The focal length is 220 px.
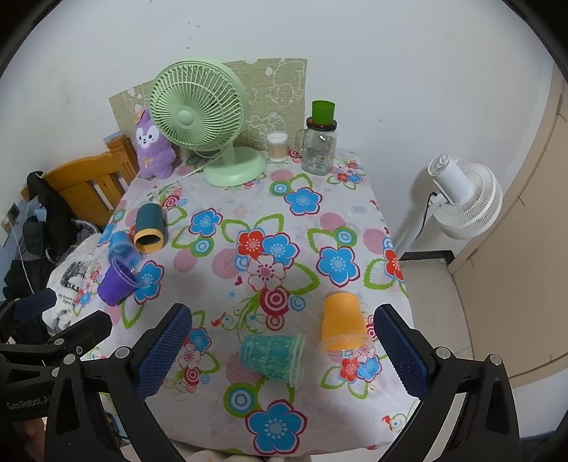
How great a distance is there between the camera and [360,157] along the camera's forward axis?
650mm

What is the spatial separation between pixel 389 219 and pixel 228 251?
2.497ft

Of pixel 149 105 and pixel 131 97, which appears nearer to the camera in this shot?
pixel 149 105

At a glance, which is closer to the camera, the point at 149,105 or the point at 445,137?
the point at 149,105

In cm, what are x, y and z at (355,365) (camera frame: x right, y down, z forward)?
(11.2, 18.7, 28.1)

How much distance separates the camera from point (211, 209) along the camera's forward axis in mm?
477

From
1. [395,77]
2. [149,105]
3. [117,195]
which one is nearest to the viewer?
[149,105]

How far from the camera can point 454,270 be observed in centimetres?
109.7

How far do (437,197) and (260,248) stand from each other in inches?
23.22

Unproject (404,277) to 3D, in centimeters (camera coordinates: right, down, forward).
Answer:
(73.8, 20.9, 115.7)

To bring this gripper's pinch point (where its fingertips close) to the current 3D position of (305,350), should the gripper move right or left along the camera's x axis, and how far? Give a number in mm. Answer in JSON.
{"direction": "right", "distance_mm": 34}

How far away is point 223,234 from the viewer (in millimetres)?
428

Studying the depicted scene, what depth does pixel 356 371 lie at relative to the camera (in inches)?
10.85

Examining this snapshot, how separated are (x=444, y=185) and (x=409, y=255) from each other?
0.767m

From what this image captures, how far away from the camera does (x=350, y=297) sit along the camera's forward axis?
298 mm

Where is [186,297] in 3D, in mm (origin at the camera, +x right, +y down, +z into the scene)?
(-170, 97, 353)

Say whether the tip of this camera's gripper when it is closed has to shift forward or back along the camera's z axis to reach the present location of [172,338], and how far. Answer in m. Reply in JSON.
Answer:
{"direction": "back", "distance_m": 0.042}

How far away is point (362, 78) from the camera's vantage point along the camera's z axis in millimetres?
436

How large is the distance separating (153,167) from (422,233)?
4.047 ft

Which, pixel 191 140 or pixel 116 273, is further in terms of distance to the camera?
pixel 191 140

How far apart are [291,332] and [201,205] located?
1.145ft

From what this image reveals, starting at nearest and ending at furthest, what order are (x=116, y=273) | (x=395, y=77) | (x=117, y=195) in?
1. (x=116, y=273)
2. (x=395, y=77)
3. (x=117, y=195)

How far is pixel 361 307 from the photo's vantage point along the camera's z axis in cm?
33.8

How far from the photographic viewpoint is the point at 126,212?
19.29 inches

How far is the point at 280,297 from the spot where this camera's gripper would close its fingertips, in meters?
0.230

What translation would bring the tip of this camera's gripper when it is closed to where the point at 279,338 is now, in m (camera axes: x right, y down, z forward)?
(-0.004, 0.086, 0.134)

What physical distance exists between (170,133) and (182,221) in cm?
20.0
